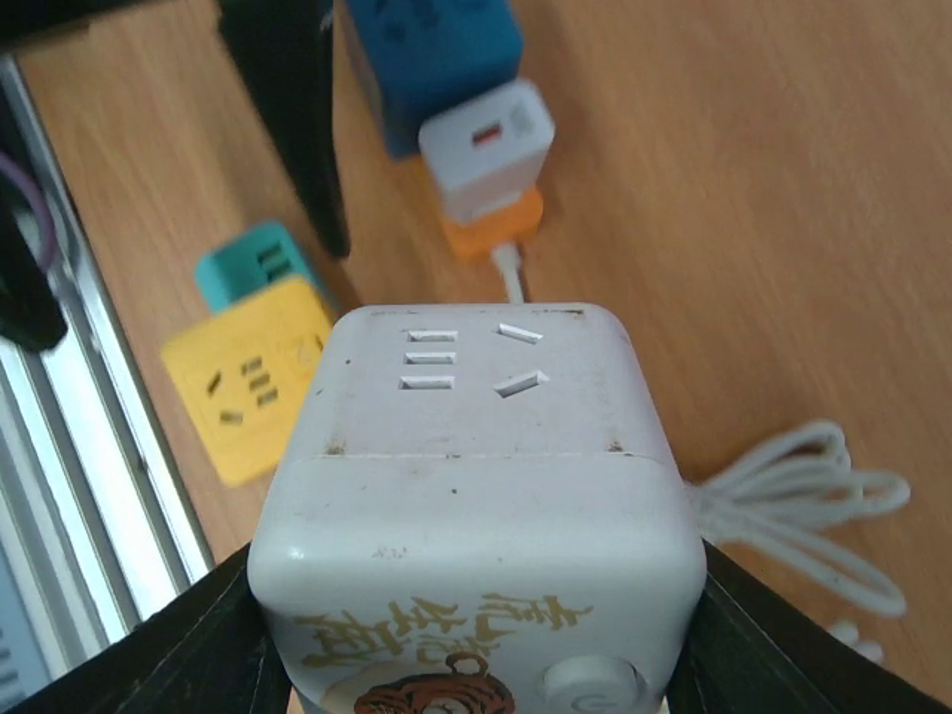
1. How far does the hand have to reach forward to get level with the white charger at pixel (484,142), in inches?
6.7 inches
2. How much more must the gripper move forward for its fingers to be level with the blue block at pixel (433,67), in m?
0.171 metres
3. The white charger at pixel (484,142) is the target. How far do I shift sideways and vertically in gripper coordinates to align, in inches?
0.1 inches right, 1.8 inches up
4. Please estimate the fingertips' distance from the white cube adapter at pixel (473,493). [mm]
29 millimetres
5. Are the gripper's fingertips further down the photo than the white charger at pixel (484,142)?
Yes
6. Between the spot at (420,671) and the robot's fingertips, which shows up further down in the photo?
The spot at (420,671)
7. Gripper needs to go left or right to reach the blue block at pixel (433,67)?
Left
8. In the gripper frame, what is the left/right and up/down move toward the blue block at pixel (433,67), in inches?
0.7 inches left, 2.9 inches up
